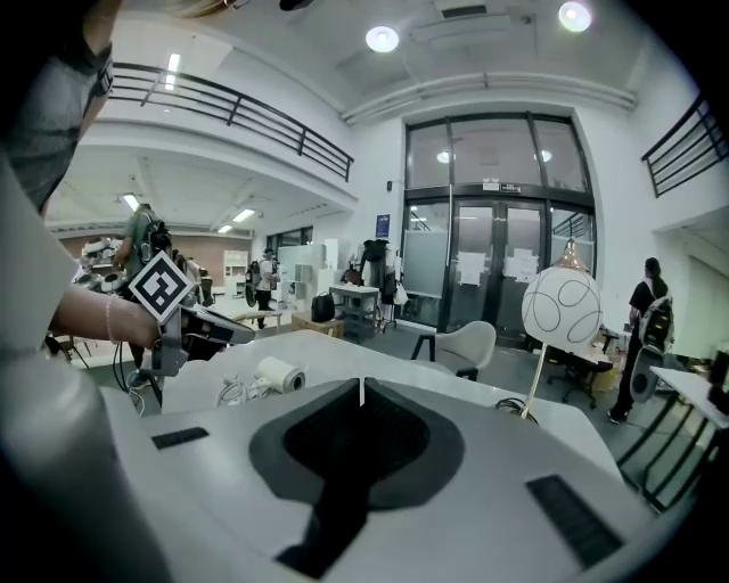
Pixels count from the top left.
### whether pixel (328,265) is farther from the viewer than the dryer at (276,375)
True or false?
true

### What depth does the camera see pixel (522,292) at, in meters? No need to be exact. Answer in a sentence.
The scene depth at pixel (522,292) is 2.2 m.

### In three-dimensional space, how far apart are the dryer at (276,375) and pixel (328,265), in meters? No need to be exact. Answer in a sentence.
The direct distance between the dryer at (276,375) and pixel (328,265) works out to 3.4 m.

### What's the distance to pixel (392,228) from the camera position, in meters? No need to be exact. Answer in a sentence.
Measured from the camera, pixel (392,228) is 3.1 m away.

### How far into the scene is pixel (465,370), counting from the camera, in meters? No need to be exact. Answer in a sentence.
Pixel (465,370) is at a depth of 0.7 m.

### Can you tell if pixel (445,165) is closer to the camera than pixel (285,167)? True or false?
false

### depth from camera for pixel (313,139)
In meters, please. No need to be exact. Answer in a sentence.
The distance from the camera to pixel (313,139) comes out to 2.5 m.

